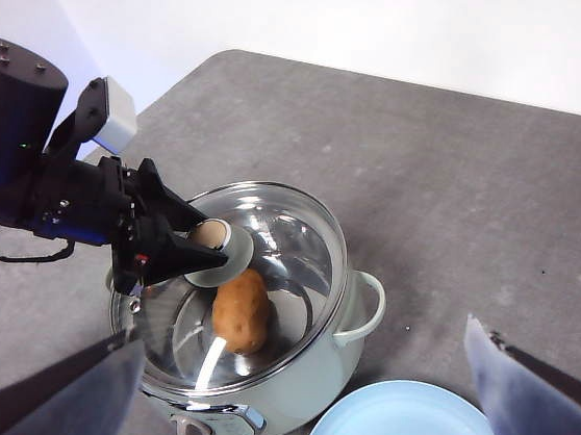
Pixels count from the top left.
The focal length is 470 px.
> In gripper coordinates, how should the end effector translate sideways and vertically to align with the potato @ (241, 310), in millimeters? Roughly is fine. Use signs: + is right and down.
-68, 156
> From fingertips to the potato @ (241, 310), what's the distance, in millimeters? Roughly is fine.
345
